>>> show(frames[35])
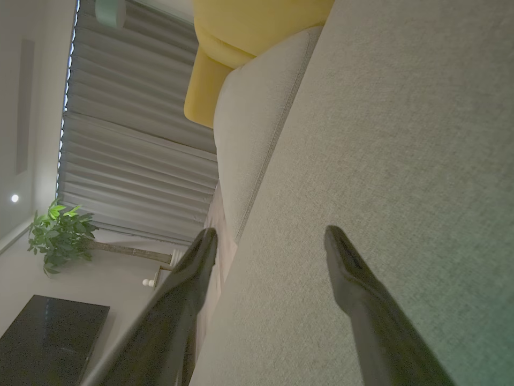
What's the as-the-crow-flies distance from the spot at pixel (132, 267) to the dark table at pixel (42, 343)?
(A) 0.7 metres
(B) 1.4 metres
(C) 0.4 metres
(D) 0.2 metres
(B)
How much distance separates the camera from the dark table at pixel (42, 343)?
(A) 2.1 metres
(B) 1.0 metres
(A)
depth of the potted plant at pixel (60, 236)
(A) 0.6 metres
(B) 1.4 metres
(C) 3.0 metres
(C)
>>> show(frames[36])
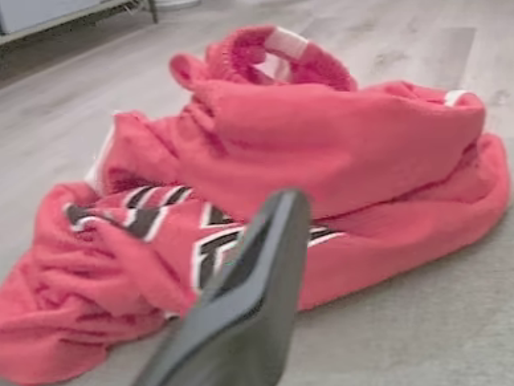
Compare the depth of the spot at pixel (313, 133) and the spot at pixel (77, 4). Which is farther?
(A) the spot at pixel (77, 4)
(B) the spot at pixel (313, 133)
(A)
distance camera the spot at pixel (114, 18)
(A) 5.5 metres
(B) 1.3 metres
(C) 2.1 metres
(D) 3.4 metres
(D)
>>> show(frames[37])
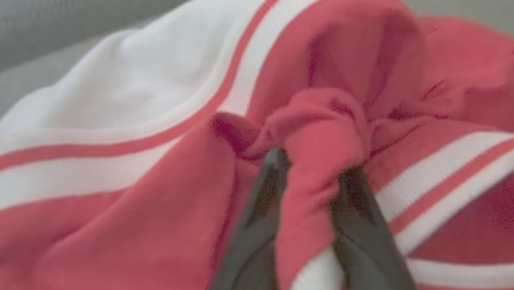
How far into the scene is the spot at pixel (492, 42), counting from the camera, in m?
0.2 metres
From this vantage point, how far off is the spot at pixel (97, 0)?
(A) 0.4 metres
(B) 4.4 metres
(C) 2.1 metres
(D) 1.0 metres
(A)
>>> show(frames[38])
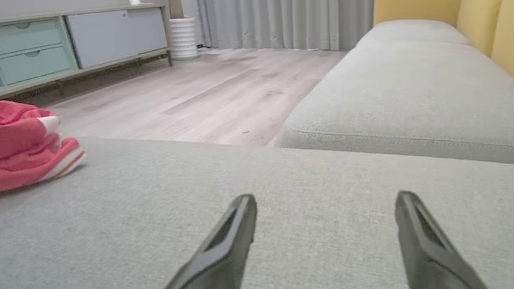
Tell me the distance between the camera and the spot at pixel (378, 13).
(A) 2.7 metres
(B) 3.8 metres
(A)
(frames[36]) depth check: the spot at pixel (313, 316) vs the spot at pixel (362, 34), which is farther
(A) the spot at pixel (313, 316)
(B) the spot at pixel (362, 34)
(B)
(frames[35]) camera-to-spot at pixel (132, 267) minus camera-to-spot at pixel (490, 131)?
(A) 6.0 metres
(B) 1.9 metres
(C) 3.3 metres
(C)
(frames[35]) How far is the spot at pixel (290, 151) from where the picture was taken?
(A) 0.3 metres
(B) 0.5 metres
(A)
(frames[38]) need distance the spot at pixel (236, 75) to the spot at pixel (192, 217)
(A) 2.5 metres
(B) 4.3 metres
(A)
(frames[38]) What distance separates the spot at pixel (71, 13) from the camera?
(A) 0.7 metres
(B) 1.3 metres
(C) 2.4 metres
(C)
